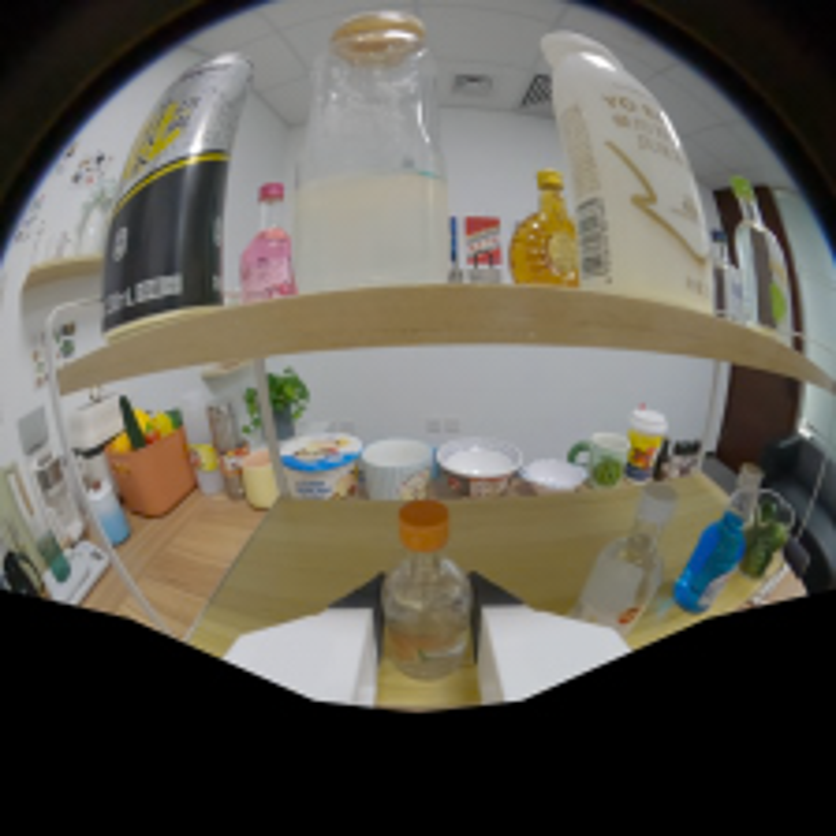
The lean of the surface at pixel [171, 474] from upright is 9 deg.
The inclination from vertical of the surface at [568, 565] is 90 deg.
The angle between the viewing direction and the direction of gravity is 71 deg.
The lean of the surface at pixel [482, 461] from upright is 74 deg.
